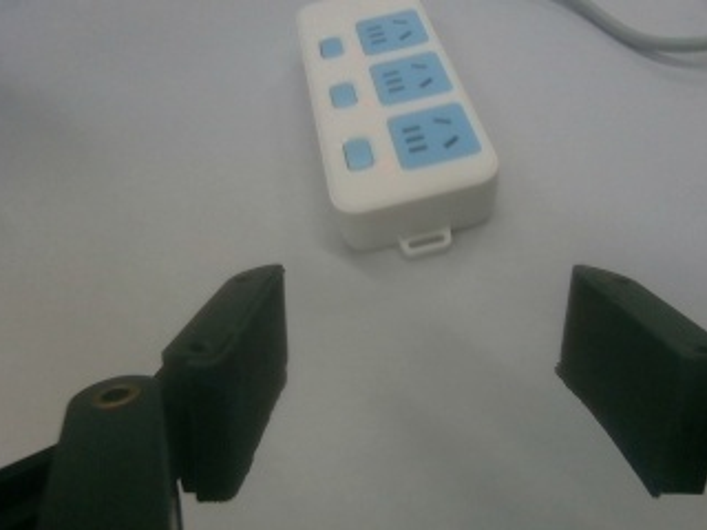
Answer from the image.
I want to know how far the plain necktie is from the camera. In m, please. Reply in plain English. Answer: This photo doesn't show any plain necktie.
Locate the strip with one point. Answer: 396,118
